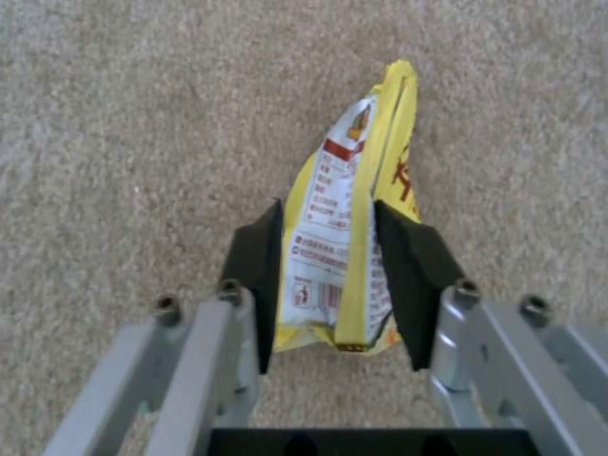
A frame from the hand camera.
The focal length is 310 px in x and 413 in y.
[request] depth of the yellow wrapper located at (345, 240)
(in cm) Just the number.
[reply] 12.3
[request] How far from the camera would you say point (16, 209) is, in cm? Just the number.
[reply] 12.9
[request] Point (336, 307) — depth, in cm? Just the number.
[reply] 12.6
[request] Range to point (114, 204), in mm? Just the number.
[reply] 136
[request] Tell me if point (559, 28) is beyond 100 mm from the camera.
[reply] Yes
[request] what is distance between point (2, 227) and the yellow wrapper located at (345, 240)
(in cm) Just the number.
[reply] 14.6
